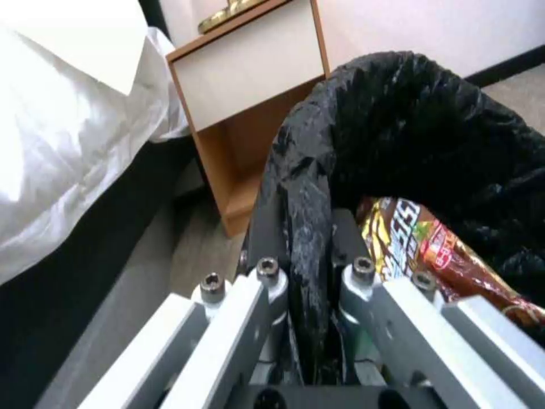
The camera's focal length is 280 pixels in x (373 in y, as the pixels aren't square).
Can you tell if the point at (24, 293) is more than 200 millimeters away from the camera? Yes or no?
Answer:
Yes.
The point at (40, 44) or the point at (212, 180): which one is nearer the camera?
Answer:
The point at (40, 44).
I wonder if the point at (529, 89) is further away from the camera than the point at (371, 61). Yes or no?
Answer:
Yes.
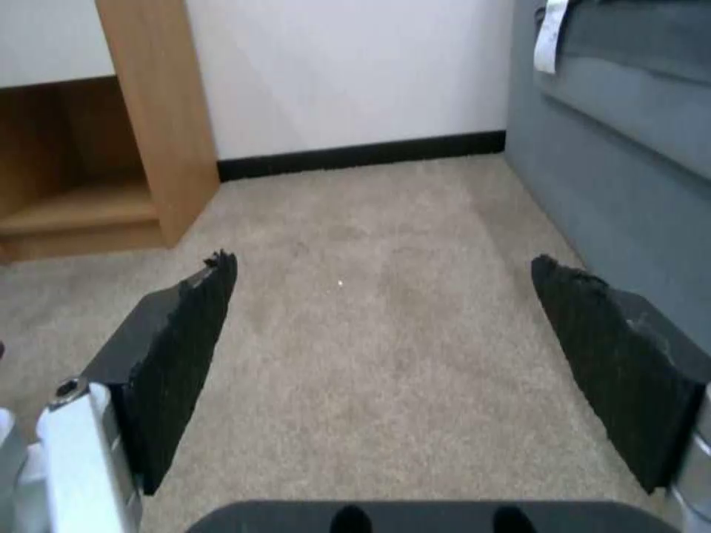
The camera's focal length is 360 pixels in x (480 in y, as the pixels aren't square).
Can you tell if the point at (281, 154) is more than 2000 millimeters away from the camera? Yes or no?
Answer:
No.
The point at (528, 68) or the point at (421, 124): which one is nearer the camera?
Answer:
The point at (528, 68).
I wonder if the point at (43, 99) is further away from the camera than the point at (255, 402). Yes or no?
Answer:
Yes.
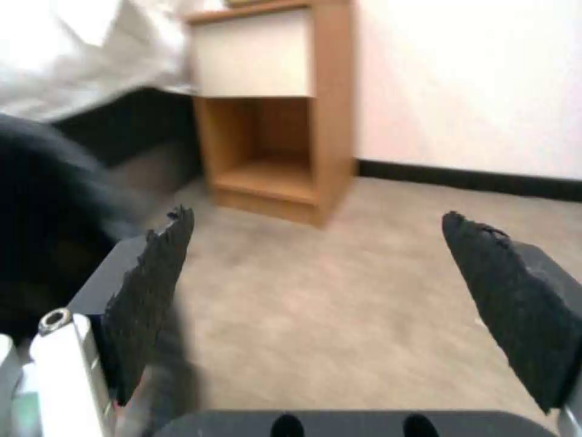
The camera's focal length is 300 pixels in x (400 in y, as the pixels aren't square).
Can you tell if the point at (405, 55) is more than 700 millimeters away from the camera? Yes or no?
Answer:
Yes.
The point at (136, 284) or the point at (137, 111): which one is nearer the camera?
Answer:
The point at (136, 284).
I wonder if the point at (267, 303) is further away from the camera than the point at (465, 117). Yes or no?
Answer:
No.
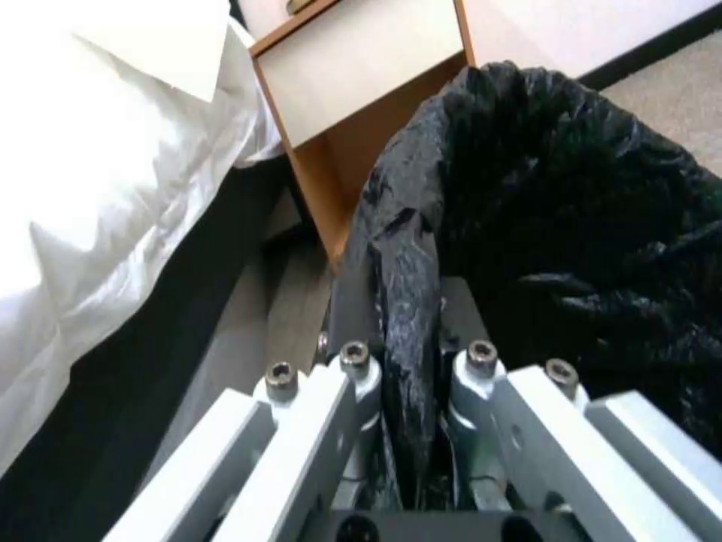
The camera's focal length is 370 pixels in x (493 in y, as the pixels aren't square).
Can you tell if the point at (89, 283) is more than 600 millimeters away from the camera? Yes or no?
Answer:
No.
The point at (321, 55) or the point at (197, 123): which one is nearer the camera?
Answer:
The point at (197, 123).
I wonder if the point at (673, 29) is further away from the camera than the point at (307, 111). Yes or no?
Answer:
Yes.
